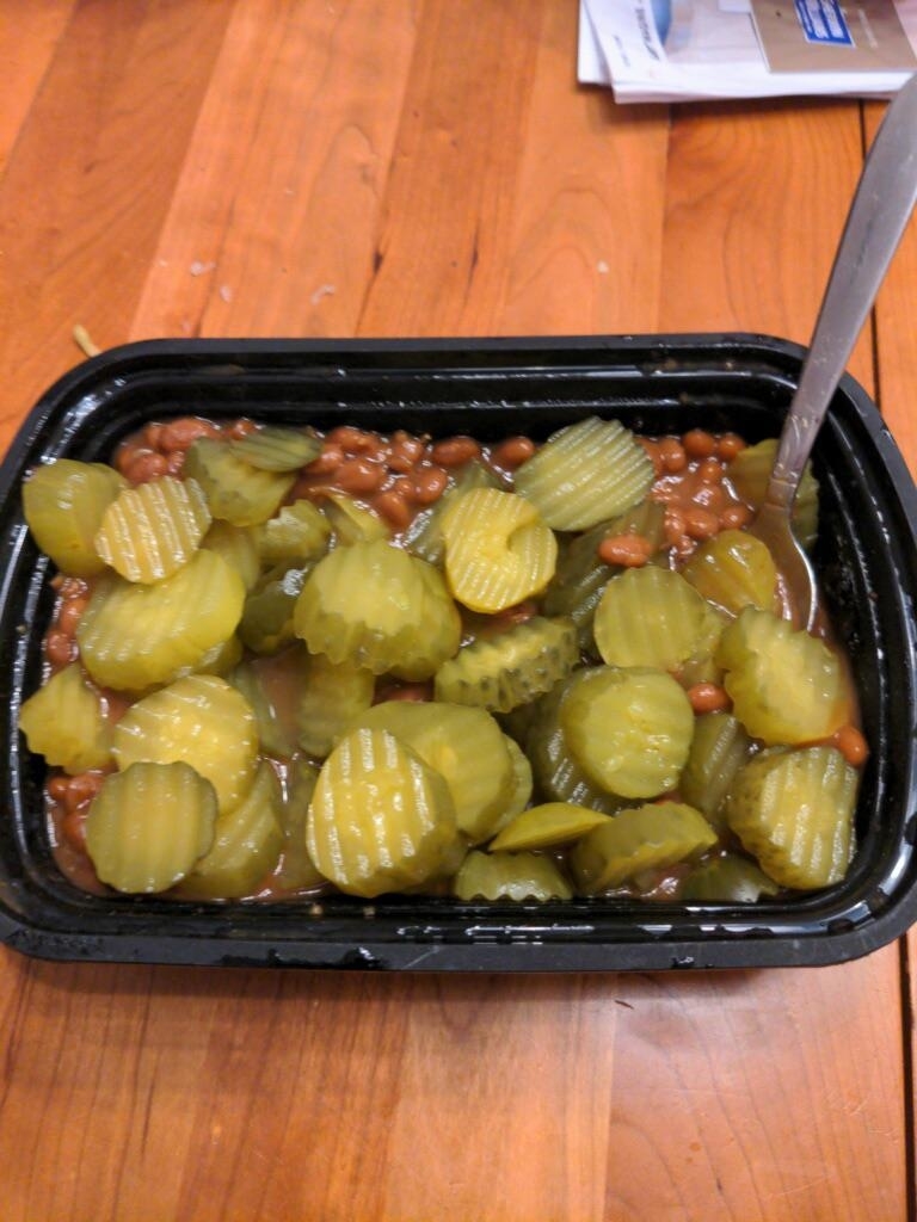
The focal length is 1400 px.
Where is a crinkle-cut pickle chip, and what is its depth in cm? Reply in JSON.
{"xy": [379, 816], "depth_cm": 29.6}
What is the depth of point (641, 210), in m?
0.423
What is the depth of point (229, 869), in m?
0.306
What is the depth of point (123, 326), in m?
0.409
